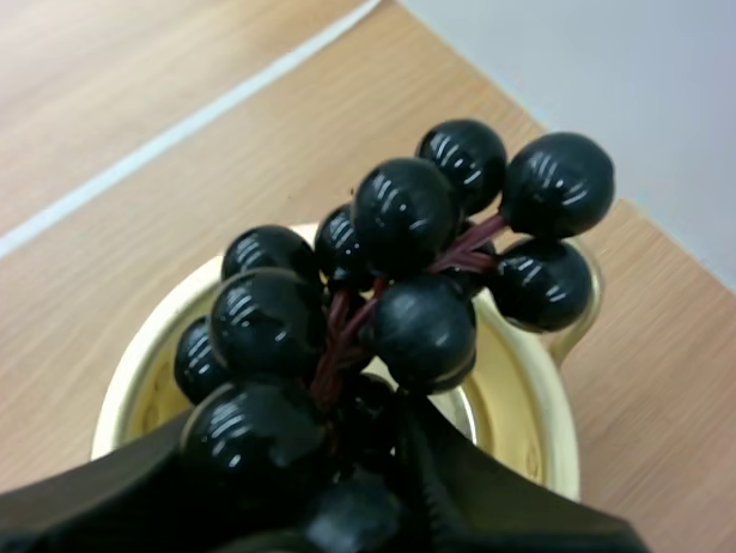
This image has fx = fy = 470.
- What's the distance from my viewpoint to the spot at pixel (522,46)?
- 24.9 centimetres
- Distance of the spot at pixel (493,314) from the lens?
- 16.3 centimetres
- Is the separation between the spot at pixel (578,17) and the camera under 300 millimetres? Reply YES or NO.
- YES
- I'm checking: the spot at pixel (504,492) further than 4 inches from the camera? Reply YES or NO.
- NO
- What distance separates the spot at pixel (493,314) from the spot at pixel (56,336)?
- 22.8 centimetres
